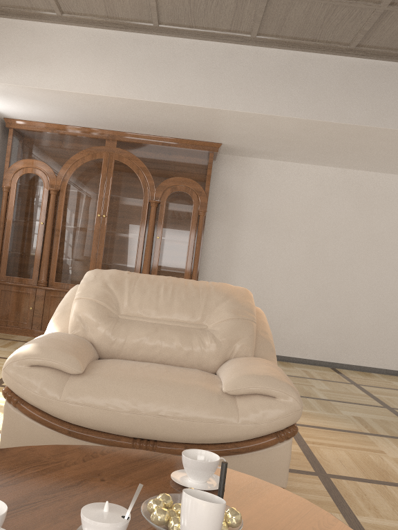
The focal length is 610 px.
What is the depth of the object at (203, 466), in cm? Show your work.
Opposite edges: (182, 460), (220, 460)
True size ≈ 10.5 cm
Apparent size = 220 - 182 = 38 px
Depth = focal length * true size / apparent size = 610 * 10.5 / 38 = 168.6 cm
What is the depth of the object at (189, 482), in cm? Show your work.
Opposite edges: (170, 476), (218, 483)
True size ≈ 13.1 cm
Apparent size = sqrt((218 - 170)^2 + (483 - 476)^2) = 49 px
Depth = focal length * true size / apparent size = 610 * 13.1 / 49 = 163.1 cm
